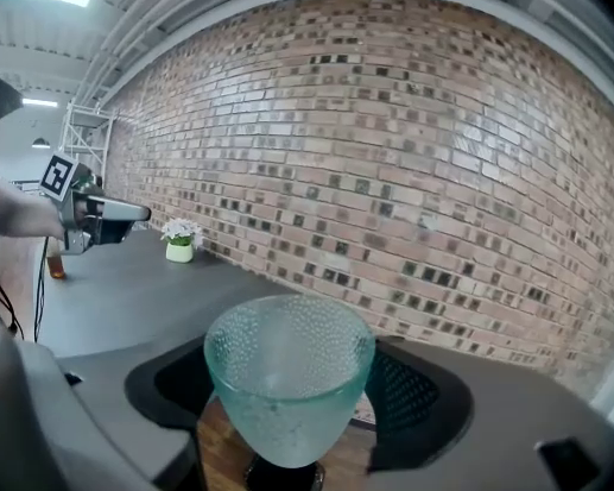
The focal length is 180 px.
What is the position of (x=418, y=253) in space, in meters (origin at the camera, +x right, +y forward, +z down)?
(0.401, 0.594, 0.029)

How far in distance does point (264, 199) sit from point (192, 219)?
1.633 feet

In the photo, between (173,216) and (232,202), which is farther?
(173,216)

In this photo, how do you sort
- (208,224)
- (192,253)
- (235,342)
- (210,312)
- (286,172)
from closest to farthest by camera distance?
1. (235,342)
2. (210,312)
3. (286,172)
4. (192,253)
5. (208,224)

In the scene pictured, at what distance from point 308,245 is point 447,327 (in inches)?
26.01

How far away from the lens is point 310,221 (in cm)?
69.9

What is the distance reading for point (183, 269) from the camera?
0.667 metres

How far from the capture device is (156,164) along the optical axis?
963 millimetres

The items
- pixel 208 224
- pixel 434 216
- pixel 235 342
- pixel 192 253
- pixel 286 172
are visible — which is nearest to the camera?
pixel 235 342

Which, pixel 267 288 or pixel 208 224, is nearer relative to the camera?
pixel 267 288

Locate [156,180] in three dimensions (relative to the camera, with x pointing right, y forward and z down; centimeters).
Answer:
(-106.7, 98.4, -47.4)

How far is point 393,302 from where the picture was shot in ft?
2.120

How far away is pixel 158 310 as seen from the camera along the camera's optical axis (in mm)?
404

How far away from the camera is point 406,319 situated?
2.092ft

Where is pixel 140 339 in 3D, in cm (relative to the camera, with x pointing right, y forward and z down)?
(-39.3, 29.5, 22.8)

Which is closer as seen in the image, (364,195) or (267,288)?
(364,195)

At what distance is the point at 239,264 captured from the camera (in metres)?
0.843

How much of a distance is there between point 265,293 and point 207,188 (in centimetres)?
63.0

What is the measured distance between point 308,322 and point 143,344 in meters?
0.466

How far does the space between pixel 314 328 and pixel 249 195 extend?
76.9cm

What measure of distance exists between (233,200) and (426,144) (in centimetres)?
83.2

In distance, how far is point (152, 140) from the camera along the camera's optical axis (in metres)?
0.953

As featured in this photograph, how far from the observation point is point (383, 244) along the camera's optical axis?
62.9 cm
